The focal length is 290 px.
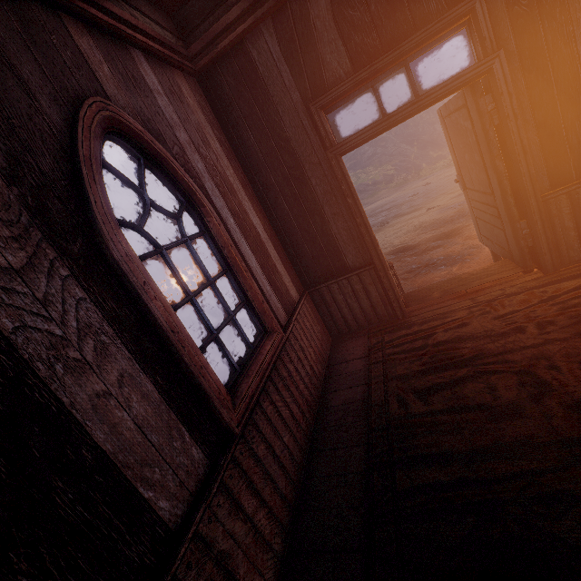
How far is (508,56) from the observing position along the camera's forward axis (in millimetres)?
2701

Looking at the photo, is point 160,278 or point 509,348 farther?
point 160,278

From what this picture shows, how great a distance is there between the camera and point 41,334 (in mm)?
1195

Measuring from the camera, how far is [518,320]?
9.17 ft

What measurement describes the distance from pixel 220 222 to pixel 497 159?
2.98 meters

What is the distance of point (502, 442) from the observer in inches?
73.6

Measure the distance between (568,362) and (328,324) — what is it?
2.55 meters

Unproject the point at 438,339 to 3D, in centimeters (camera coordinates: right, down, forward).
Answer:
(159, 53, 310)

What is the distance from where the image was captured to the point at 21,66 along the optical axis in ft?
5.04

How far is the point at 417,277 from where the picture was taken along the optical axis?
7133 mm

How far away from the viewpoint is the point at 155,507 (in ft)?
4.42

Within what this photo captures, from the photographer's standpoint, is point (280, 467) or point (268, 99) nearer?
point (280, 467)

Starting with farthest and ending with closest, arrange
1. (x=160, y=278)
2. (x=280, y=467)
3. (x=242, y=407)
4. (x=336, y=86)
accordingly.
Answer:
(x=160, y=278)
(x=336, y=86)
(x=280, y=467)
(x=242, y=407)

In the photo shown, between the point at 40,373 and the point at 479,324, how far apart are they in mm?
3492

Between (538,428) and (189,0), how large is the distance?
4.92 metres

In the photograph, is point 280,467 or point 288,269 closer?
point 280,467

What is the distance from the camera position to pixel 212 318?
13844 millimetres

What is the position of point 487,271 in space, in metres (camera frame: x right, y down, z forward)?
(2.58, -0.24, 3.82)

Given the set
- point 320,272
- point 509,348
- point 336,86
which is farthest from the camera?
point 320,272

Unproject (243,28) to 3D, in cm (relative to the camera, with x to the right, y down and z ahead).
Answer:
(-49, -273, 303)

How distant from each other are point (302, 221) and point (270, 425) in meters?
2.47

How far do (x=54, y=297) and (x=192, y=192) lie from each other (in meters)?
1.42

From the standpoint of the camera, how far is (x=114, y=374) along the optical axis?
140cm
